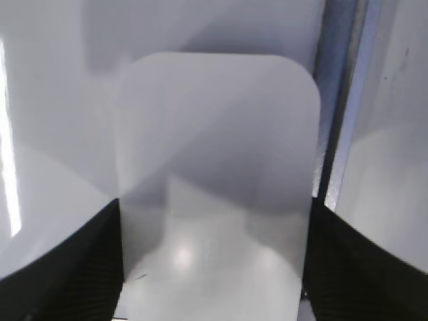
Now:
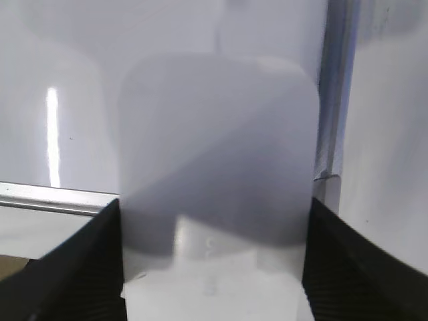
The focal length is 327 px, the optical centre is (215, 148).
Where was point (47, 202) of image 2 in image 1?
out of view
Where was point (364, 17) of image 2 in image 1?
[381, 58]
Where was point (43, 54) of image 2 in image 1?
out of view
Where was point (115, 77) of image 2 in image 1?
out of view
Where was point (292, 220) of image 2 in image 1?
moved
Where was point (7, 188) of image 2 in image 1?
out of view
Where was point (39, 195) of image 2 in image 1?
out of view
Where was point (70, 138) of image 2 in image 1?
out of view
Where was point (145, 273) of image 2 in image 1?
moved
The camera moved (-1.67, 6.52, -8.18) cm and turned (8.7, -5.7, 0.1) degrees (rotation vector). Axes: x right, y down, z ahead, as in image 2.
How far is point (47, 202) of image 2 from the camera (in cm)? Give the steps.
Match in image 1: out of view, so can't triangulate
Depth: about 24.6 cm
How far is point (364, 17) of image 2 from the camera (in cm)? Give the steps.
Match in image 1: (381, 58)
Lens distortion: small
With the camera's turn undone = (381, 58) rotated by (-8.7, 5.7, -0.1) degrees = (418, 106)
Shift in y = 106 - 17 = 89 px
Pixels from centre = 106 - 148 = -42 px
Depth = (focal length * move down - pixels from centre * move ahead) / shift = (327 * 6.52 - (-42) * (-8.18)) / 89 = (2132.04 - 343.56) / 89 = 1788.48 / 89 = 20.1 cm
